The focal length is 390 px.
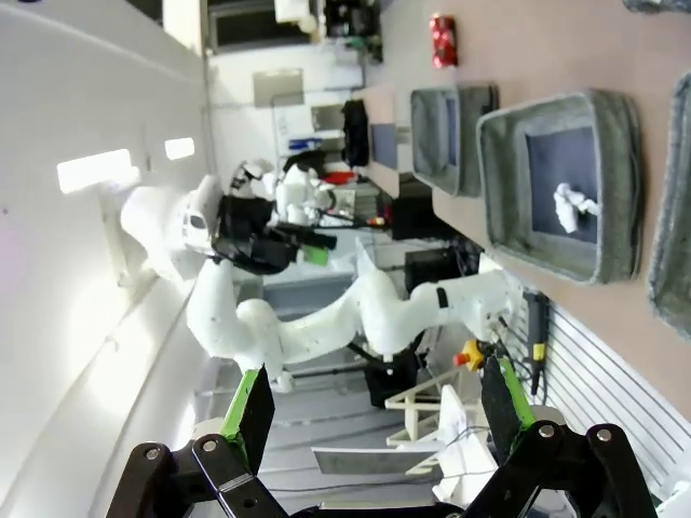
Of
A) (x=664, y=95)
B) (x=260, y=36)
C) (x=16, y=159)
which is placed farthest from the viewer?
(x=260, y=36)

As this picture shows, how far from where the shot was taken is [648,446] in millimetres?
452

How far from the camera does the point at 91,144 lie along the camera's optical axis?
7.725 ft

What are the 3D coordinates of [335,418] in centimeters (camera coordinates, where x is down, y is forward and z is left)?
(142.2, 355.4, 13.4)

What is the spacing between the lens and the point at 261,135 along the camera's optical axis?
6132 millimetres

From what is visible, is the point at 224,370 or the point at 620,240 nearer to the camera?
the point at 620,240

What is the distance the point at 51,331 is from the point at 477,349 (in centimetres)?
209.1

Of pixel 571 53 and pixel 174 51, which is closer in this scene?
pixel 571 53

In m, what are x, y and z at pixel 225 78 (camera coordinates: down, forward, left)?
(-3.036, 5.576, 1.984)

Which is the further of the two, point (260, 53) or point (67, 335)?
point (260, 53)

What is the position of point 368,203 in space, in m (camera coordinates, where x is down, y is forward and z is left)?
(-0.405, 2.434, -0.121)

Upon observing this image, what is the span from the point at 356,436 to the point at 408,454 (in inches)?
101.97

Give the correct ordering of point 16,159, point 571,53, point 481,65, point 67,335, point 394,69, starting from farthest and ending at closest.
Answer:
1. point 394,69
2. point 67,335
3. point 16,159
4. point 481,65
5. point 571,53

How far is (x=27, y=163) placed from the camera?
159.7 cm

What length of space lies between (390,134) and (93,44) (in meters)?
2.501

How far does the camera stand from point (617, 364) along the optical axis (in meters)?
0.558

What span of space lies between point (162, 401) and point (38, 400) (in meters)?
1.533

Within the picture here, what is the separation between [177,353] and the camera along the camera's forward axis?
11.567 feet

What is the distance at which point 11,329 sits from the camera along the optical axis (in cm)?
136.1

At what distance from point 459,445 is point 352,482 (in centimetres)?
214.0

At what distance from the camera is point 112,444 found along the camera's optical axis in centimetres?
199.7

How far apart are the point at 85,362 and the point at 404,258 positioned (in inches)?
99.30

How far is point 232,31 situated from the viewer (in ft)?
16.648
